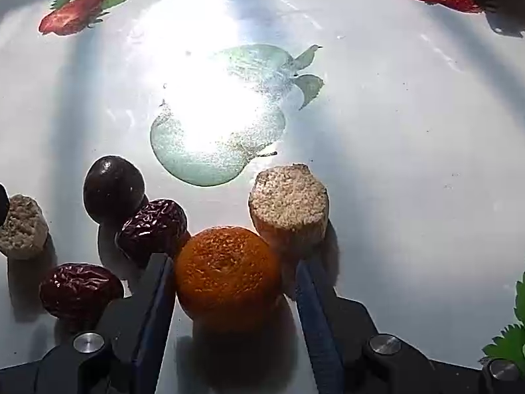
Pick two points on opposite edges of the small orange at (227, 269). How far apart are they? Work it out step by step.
Real size ≈ 3.1 cm
Edges: (227, 226), (227, 331)
Size in the image = 331 - 226 = 105 px
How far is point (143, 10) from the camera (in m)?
0.258
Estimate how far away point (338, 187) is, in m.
0.152
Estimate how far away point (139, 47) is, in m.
0.231
